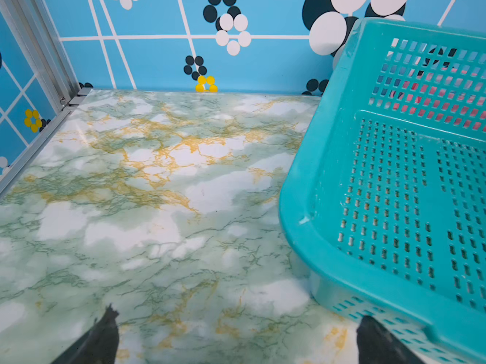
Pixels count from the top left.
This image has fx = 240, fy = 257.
Question: How far is it from the fingertips to the teal perforated basket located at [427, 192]?
A: 27 centimeters
B: 14 centimeters
Answer: A: 27 centimeters

